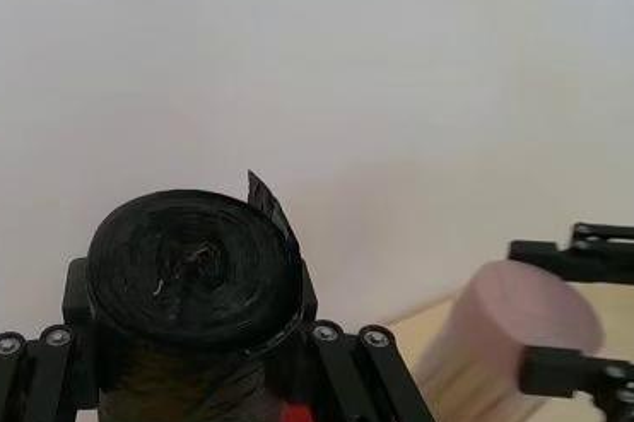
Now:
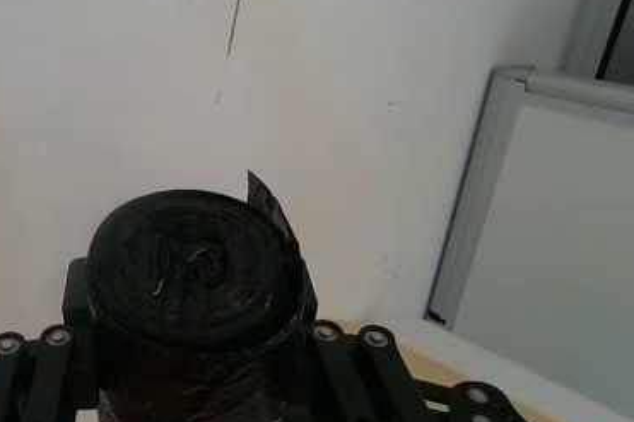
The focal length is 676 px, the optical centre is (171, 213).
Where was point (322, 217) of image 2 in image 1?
[632, 159]
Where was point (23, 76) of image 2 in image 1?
out of view
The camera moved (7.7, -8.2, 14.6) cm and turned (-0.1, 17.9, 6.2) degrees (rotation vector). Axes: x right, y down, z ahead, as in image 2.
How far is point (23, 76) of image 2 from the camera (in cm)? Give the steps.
Same point in image 1: out of view, so can't triangulate
Depth ≈ 26.5 cm
